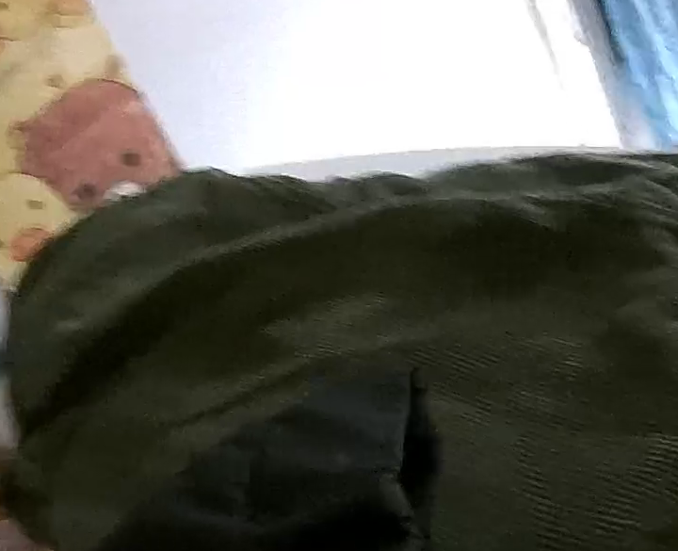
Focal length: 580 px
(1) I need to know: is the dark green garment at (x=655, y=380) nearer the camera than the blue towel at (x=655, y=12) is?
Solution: yes
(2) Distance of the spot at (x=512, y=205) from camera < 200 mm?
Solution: no
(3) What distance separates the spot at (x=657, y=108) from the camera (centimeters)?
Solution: 159.3 cm
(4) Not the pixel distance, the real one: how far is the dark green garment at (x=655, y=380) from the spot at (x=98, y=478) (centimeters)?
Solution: 25.4 cm
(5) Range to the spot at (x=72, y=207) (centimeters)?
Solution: 60.0 cm
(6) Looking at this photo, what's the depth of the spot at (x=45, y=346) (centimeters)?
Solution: 34.0 cm
